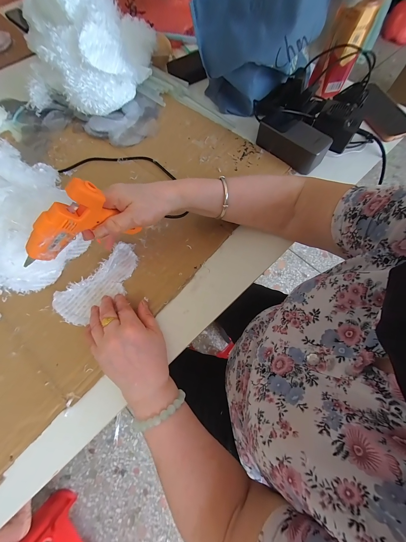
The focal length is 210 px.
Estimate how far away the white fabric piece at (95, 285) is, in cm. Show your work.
Edges: (60, 316), (137, 256)
Physical size: about 15.3 cm
Size in pixels = sqrt((137 - 60)^2 + (316 - 256)^2) = 98 px
Distance from the camera = focal length * physical size / size in pixels = 210 * 15.3 / 98 = 32.8 cm
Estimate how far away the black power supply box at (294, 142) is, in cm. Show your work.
Edges: (261, 119), (322, 160)
Physical size: about 13.7 cm
Size in pixels = sqrt((322 - 261)^2 + (160 - 119)^2) = 73 px
Distance from the camera = focal length * physical size / size in pixels = 210 * 13.7 / 73 = 39.4 cm
